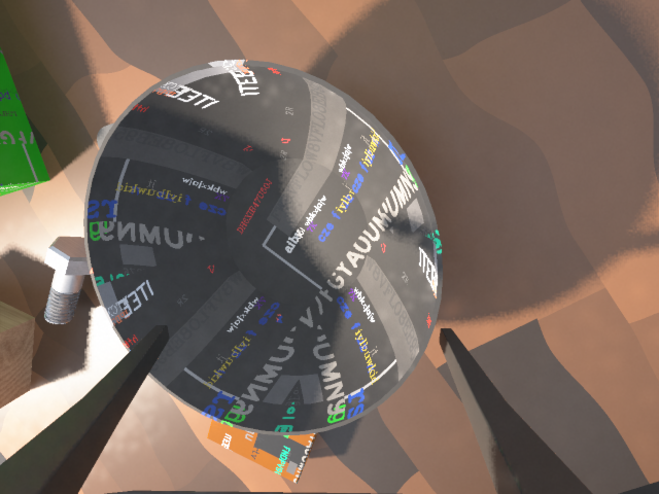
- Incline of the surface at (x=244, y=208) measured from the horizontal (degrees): 0°
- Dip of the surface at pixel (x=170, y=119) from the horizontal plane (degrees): 65°
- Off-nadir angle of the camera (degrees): 21°
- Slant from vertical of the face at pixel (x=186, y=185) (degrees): 36°
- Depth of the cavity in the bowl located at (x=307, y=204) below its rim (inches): 2 inches
